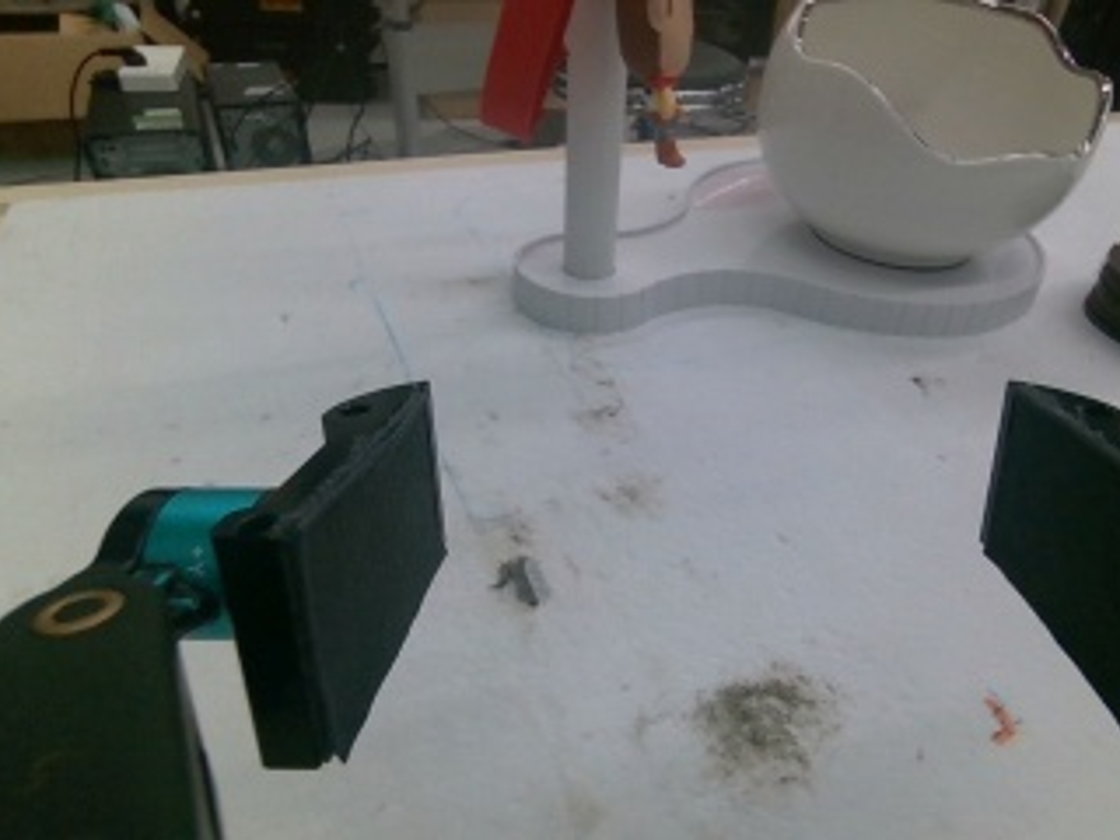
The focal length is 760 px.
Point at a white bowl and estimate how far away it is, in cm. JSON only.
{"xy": [932, 110], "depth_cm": 35.7}
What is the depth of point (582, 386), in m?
0.257
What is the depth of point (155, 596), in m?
0.064
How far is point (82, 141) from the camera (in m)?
1.185
